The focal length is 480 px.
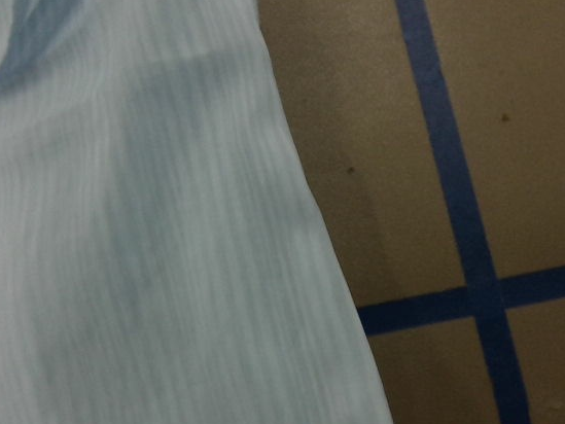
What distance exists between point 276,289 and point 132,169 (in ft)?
0.22

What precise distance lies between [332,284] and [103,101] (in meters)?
0.11

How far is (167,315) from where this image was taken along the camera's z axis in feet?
0.53

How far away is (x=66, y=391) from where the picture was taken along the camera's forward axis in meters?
0.16

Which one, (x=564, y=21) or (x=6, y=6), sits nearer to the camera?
(x=564, y=21)

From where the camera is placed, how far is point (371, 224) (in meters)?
0.17

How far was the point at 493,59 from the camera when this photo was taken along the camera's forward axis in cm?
16.7

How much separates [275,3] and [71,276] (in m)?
0.12

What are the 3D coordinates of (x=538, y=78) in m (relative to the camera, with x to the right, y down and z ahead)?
(0.088, -0.046, 0.164)

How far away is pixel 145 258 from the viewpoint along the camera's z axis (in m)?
0.17

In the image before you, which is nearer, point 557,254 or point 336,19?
point 557,254

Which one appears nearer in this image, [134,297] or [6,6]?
[134,297]

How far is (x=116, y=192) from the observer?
16.9 centimetres

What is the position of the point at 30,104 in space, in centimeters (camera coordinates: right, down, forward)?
(-9.8, -4.2, 18.6)

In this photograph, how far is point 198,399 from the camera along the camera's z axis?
157mm

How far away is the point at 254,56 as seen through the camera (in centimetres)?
17.2

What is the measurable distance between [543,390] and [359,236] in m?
0.08

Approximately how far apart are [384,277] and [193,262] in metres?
0.07

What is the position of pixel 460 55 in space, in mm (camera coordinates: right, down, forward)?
(63, -56, 169)

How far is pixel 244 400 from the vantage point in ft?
0.51

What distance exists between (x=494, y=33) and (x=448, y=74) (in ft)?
0.07
